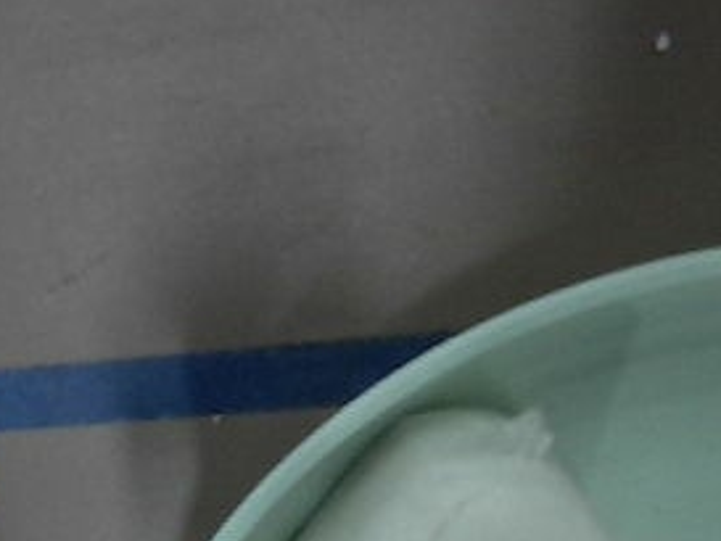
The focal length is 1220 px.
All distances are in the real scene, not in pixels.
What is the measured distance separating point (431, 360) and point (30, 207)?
0.065m

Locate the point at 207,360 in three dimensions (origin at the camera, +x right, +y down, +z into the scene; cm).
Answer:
(-2.3, 1.4, 18.4)

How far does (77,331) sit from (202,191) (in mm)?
29

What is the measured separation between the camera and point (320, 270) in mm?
180

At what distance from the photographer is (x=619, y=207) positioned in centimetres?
17.4

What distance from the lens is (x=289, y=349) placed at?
0.600 ft

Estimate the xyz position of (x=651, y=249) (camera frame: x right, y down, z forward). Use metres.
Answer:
(0.041, -0.003, 0.175)

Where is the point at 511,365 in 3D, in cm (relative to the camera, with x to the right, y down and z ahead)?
(2.0, 1.3, 16.6)

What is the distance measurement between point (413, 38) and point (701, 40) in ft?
0.127

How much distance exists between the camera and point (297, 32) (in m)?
0.173

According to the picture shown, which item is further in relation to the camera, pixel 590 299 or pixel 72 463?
pixel 72 463

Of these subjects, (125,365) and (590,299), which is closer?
(590,299)

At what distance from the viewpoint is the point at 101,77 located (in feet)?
0.577

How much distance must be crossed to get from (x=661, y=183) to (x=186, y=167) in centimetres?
6.7

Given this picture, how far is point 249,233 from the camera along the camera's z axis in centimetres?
17.9

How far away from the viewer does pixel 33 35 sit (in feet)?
0.576

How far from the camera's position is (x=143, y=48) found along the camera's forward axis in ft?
0.573

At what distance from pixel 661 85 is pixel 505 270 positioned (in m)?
0.033

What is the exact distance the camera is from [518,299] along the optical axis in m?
0.179
